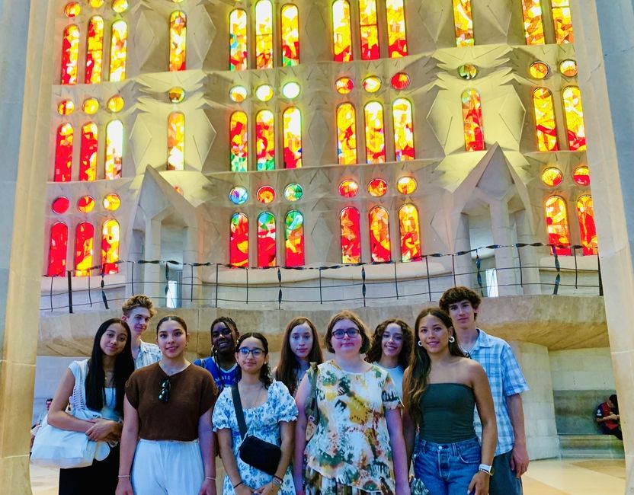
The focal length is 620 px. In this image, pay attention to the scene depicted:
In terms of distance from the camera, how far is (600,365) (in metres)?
13.4

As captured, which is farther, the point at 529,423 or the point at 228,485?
the point at 529,423

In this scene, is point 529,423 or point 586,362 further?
point 586,362

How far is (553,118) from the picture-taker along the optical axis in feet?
54.9

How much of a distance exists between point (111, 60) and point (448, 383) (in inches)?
710

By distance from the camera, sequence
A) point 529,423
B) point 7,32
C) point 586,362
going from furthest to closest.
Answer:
point 586,362, point 529,423, point 7,32

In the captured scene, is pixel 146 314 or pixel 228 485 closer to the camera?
pixel 228 485

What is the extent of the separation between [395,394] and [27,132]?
3.01m

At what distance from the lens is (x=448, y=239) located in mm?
15398

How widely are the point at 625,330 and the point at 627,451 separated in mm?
720

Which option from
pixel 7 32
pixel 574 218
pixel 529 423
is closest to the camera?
pixel 7 32

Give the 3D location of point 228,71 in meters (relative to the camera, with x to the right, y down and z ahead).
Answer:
(-2.54, -5.05, 17.80)

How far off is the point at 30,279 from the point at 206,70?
14.5 meters

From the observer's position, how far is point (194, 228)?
1595 centimetres

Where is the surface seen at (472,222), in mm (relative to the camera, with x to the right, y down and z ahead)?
(3938, -626, 15695)

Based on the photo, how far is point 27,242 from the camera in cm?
415

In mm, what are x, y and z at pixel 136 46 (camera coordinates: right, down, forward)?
(-5277, -5854, 18109)

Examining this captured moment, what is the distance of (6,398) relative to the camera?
382 cm

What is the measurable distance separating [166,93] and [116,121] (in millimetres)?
1731

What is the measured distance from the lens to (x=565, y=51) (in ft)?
55.6

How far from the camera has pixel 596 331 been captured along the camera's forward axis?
11742 mm

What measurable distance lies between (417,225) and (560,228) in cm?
359

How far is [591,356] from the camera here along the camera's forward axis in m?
13.4
